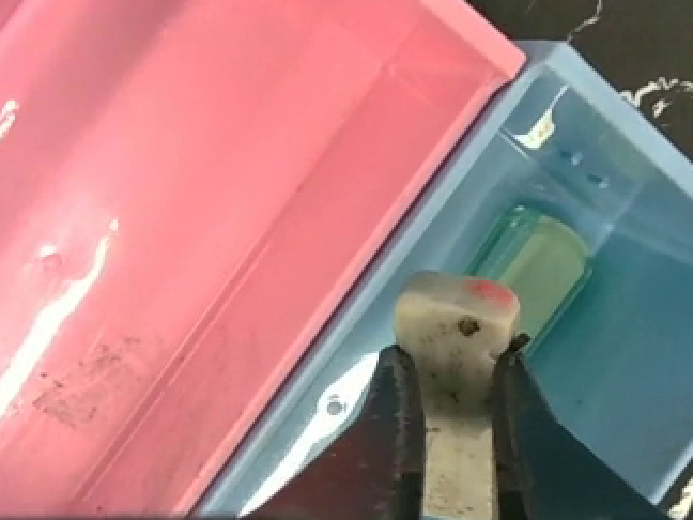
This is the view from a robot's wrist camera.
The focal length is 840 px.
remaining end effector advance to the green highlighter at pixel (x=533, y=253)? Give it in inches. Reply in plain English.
In the gripper's forward direction, the gap from the tips to the green highlighter at pixel (x=533, y=253) measures 1.9in.

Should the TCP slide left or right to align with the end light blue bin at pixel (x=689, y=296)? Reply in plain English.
The side of the gripper that the end light blue bin at pixel (x=689, y=296) is on is the right.

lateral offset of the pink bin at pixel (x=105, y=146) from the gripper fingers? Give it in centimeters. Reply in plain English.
To be in line with the pink bin at pixel (x=105, y=146), the fingertips should slide 7.6cm left.

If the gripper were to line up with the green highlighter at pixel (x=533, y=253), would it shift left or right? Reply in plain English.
Measured against the claw, the green highlighter at pixel (x=533, y=253) lies right.

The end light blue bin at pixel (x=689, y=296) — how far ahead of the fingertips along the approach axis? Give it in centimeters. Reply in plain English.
The gripper's remaining advance to be level with the end light blue bin at pixel (x=689, y=296) is 3.1cm.

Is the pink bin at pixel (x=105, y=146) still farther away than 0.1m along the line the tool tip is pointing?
No.

